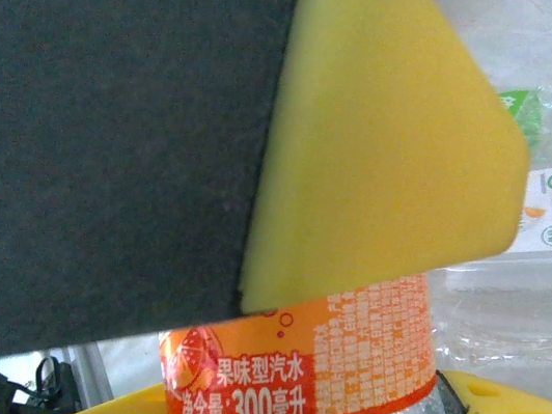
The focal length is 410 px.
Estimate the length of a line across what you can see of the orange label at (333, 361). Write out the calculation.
Real size ≈ 4.7 cm
Opposite edges: (167, 400), (429, 339)
Size in the image = √((429 − 167)² + (400 − 339)²) = 269 px
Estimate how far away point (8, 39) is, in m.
0.03
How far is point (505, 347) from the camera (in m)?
0.27
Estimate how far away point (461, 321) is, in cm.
29.0
